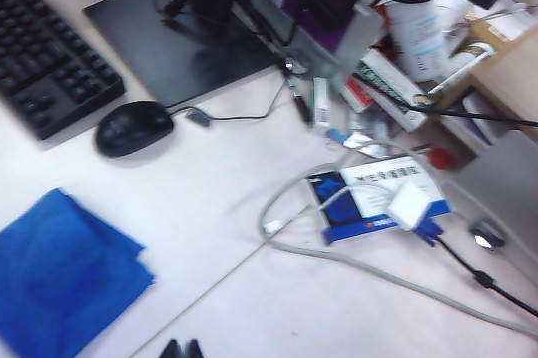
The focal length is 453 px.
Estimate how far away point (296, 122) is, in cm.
68.7
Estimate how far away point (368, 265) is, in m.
0.582
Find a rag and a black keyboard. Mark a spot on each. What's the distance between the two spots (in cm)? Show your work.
Rag: at (50, 281), depth ≈ 44.9 cm
Black keyboard: at (10, 30), depth ≈ 62.3 cm
Offset in the image plane ≈ 32.4 cm
Depth offset = 62.3 − 44.9 = 17.4 cm
Total distance = √(offset in the image plane² + depth offset²) = √(32.4² + 17.4²) = 36.8 cm
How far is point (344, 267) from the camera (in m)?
0.578
